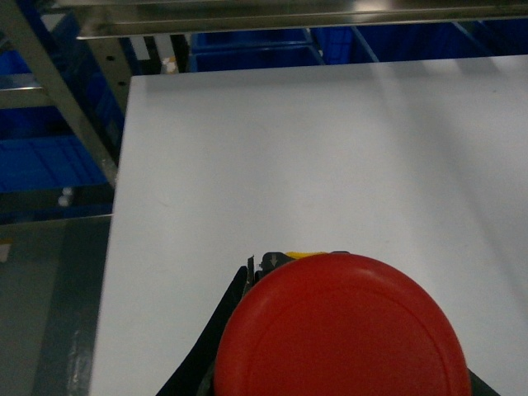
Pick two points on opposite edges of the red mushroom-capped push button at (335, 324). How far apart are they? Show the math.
True size ≈ 4.2 cm
Edge pixels: (227, 324), (450, 324)
Size in the image = 450 - 227 = 223 px
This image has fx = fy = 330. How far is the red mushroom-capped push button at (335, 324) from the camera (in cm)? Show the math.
Distance = focal length · true size / size in the image = 330 · 4.2 / 223 = 6.2 cm
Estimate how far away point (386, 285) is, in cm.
6.2
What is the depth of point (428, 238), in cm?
32.6
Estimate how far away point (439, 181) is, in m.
0.363
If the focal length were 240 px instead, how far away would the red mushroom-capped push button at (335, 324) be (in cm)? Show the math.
Distance = focal length · true size / size in the image = 240 · 4.2 / 223 = 4.5 cm
